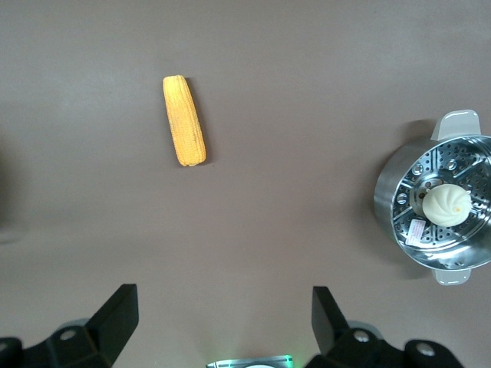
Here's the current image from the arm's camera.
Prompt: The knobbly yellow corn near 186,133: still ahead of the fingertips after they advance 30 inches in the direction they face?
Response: No

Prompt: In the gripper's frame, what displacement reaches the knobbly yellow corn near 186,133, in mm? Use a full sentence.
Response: The TCP reaches the knobbly yellow corn near 186,133 after a tool-frame translation of 89 millimeters to the left, 107 millimeters up and 356 millimeters forward.

